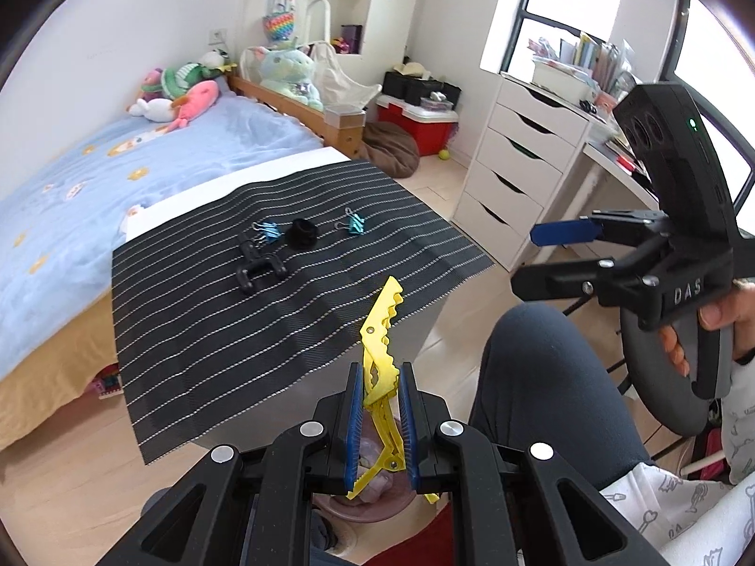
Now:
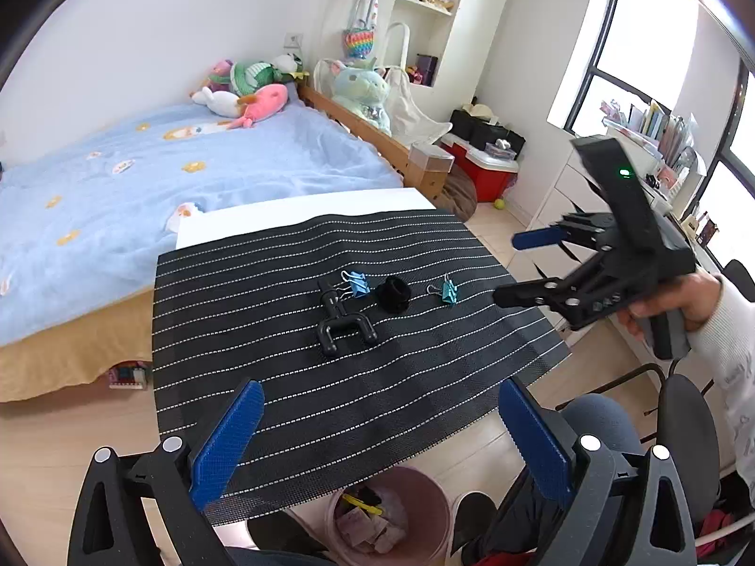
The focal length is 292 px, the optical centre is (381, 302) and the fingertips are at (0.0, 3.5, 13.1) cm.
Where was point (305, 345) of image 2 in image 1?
[228, 289]
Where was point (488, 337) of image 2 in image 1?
[397, 257]
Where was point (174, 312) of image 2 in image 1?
[128, 290]
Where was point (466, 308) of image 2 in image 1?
[374, 236]
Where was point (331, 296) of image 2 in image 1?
[246, 245]
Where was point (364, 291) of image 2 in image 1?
[275, 236]
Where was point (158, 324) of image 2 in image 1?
[116, 303]
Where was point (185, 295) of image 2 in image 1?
[135, 275]
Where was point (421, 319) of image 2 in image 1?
[330, 250]
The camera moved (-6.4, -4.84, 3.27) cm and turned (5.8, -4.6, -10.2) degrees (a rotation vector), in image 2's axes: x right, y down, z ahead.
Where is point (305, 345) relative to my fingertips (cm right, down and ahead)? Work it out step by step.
In image 1: (228, 289)
Lens distortion: too large to triangulate
Depth ≈ 24.6 cm
Right of the camera ≈ -6.6 cm
Down from the camera ≈ 3.7 cm
Offset = (right, down, depth) − fingertips = (-6.6, 3.7, 24.6) − (0.0, 3.5, 13.1) = (-6.6, 0.2, 11.5) cm
If I closed now, would that point be between the fingertips? no
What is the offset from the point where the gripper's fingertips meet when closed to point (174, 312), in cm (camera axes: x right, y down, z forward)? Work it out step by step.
In image 1: (128, 290)
Lens distortion: too large to triangulate
Depth ≈ 23.6 cm
Right of the camera ≈ -20.4 cm
Down from the camera ≈ 0.9 cm
Offset = (right, down, depth) − fingertips = (-20.4, 0.9, 23.6) − (0.0, 3.5, 13.1) = (-20.4, -2.6, 10.5) cm
If I closed now, would that point be between the fingertips? no
